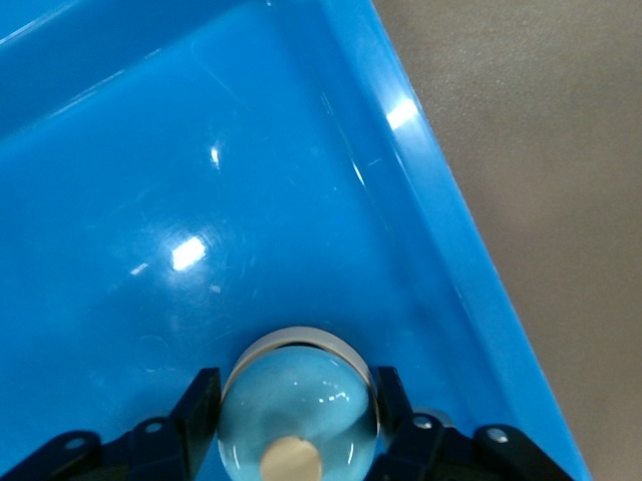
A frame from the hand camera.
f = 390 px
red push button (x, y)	Can't see any red push button.
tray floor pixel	(201, 151)
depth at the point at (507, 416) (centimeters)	13.2
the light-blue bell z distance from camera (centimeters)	12.4
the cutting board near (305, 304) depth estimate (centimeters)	Not in view.
